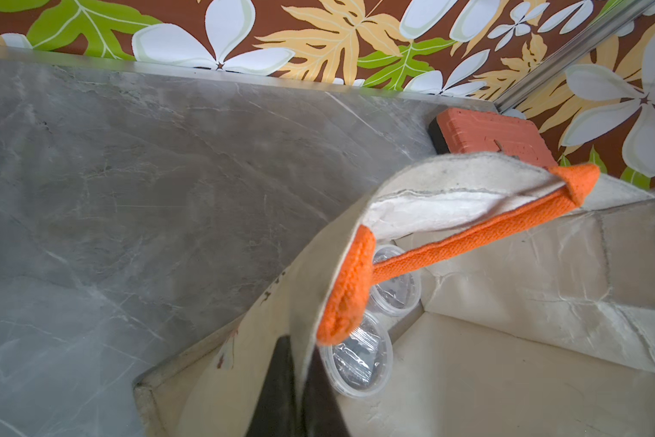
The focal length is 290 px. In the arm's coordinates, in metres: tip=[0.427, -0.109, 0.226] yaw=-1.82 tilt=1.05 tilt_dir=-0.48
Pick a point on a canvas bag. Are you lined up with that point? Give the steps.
Canvas bag: at (551, 353)
Spot straight below the gripper: (207, 369)
Error right in the image ≈ 0.272 m
Error up in the image ≈ 0.010 m
Image right, in the arm's axes = (cos(yaw), sin(yaw)) = (cos(-1.82), sin(-1.82)) = (-0.247, -0.969)
Image up, in the arm's axes = (-sin(yaw), cos(yaw)) = (0.969, -0.247)
Move = error right × image right + error up × image up = 0.272 × (-0.247, -0.969) + 0.010 × (0.969, -0.247) = (-0.057, -0.266) m
Target = tip + move = (0.427, -0.109) + (-0.057, -0.266) = (0.370, -0.375) m
Distance to move = √((-0.057)² + (-0.266)²) = 0.272 m
Lined up (within 0.02 m)? 0.272 ≥ 0.02, so no
